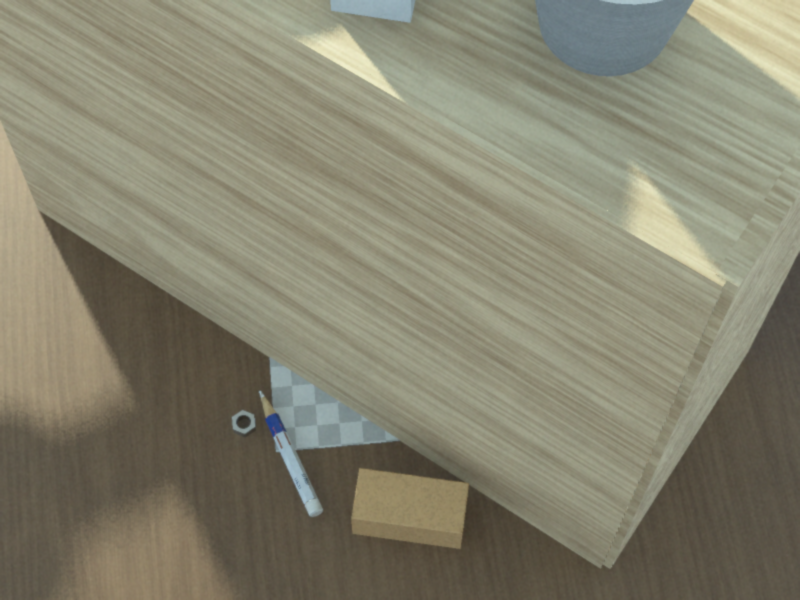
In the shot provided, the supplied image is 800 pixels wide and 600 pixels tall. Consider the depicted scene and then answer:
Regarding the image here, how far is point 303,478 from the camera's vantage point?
1154mm

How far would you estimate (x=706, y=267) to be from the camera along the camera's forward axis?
722 mm

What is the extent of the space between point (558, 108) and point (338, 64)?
0.349ft

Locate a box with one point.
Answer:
(409,508)

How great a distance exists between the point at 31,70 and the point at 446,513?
1.333ft

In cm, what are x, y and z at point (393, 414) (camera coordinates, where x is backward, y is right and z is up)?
(-113.9, -0.5, -8.1)

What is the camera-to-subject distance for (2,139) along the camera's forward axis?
1283mm

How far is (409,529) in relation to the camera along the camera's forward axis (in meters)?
1.118

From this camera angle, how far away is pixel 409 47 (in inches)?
30.35

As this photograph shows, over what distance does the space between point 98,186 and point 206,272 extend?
9.6 cm

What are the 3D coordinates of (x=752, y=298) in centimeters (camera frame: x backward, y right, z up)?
(-86.8, 19.0, 0.1)

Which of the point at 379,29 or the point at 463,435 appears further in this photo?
the point at 463,435

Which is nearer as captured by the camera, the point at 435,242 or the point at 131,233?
the point at 435,242

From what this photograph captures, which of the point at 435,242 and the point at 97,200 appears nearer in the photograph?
the point at 435,242

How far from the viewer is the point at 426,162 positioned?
79.4 centimetres

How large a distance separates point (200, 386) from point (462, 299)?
35.1cm

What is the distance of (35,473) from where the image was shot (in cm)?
116.6

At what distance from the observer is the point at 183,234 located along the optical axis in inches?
43.23
